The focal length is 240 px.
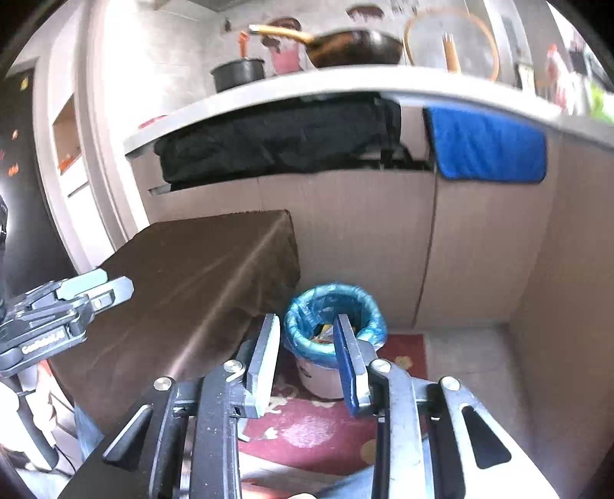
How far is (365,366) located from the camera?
78 mm

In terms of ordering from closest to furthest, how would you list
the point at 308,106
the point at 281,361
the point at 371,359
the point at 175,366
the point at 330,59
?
the point at 371,359 → the point at 175,366 → the point at 308,106 → the point at 330,59 → the point at 281,361

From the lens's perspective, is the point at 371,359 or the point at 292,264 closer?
the point at 371,359

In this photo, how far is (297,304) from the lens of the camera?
625 millimetres

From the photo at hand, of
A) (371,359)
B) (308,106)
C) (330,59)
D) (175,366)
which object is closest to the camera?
(371,359)

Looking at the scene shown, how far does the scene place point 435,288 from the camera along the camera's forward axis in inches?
24.43

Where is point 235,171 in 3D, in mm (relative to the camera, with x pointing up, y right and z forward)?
(228, -186, 566)

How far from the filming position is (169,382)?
6.3 centimetres

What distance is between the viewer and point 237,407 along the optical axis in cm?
6.0

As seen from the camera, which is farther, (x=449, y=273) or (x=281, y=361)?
(x=281, y=361)

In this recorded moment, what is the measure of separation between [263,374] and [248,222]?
534 millimetres

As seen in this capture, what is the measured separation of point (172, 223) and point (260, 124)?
1.429 ft

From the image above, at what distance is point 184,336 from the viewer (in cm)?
27.6

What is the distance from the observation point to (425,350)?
2.410 ft

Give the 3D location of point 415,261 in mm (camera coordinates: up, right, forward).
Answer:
(-7, 298, 602)

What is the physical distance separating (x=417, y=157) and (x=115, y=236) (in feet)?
3.267

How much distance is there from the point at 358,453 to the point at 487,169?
797 millimetres

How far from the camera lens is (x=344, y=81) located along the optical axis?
386 millimetres

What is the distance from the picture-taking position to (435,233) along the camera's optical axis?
1.750 feet

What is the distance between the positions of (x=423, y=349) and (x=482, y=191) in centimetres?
58.0

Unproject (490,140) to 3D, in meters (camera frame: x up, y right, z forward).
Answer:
(0.265, 0.410, 0.355)

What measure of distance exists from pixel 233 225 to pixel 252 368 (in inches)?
21.19

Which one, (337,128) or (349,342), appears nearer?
(349,342)
